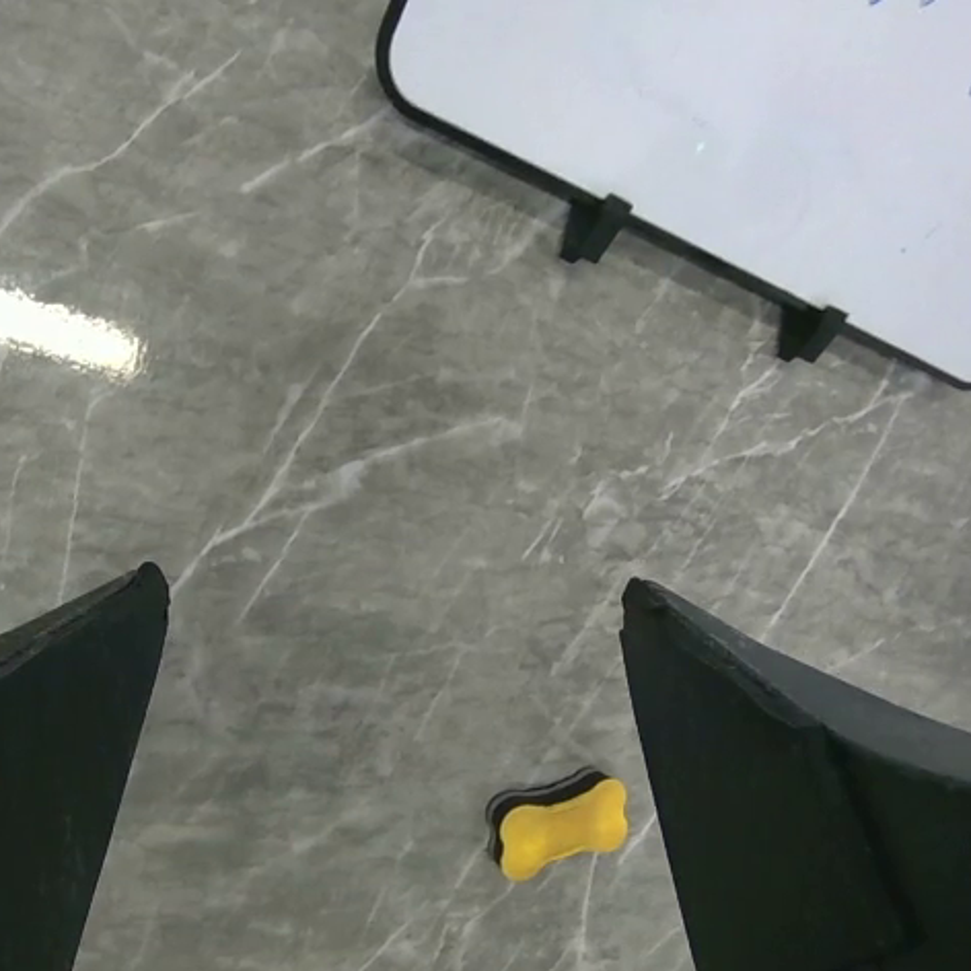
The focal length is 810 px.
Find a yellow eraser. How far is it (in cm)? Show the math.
Position in the image: (546, 823)
Edge pixels: (490, 843), (624, 804)
Apparent size = √((624 − 490)² + (843 − 804)²) = 140 px
Actual size ≈ 7.3 cm
Depth = focal length × actual size / apparent size = 810 × 7.3 / 140 = 42.2 cm
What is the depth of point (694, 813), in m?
0.11
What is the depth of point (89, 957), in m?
0.34
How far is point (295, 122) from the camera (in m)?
0.35
